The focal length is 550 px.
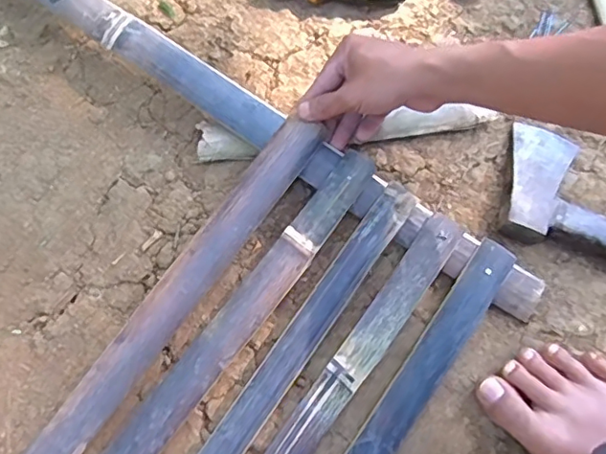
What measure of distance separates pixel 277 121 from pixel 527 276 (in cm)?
27.5

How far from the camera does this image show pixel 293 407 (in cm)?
50.5

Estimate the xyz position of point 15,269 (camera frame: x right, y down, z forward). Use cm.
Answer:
(-28.7, 4.3, 53.1)

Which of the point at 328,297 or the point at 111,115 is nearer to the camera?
the point at 328,297

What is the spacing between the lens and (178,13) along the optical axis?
1.959 feet

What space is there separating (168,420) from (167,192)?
21.7 centimetres

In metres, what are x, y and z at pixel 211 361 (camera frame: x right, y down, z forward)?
(-0.081, 0.117, 0.485)

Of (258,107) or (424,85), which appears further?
(258,107)

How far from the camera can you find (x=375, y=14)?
608 millimetres

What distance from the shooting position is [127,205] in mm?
547

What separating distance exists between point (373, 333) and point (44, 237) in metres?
0.335

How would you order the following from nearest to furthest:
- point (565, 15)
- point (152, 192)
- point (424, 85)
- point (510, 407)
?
1. point (424, 85)
2. point (510, 407)
3. point (152, 192)
4. point (565, 15)

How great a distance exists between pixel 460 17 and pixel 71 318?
517mm

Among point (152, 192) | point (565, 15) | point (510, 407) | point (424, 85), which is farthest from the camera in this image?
point (565, 15)

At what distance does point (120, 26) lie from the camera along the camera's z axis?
544mm

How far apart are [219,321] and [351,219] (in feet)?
0.518

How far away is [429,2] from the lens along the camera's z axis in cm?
61.3

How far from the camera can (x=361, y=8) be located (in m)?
0.604

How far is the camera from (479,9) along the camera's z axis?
0.611 m

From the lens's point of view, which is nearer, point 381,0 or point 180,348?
point 180,348

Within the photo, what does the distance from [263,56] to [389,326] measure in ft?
1.021

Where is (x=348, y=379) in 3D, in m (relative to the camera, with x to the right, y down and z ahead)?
(0.038, 0.132, 0.495)

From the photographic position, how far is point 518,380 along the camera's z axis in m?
0.505
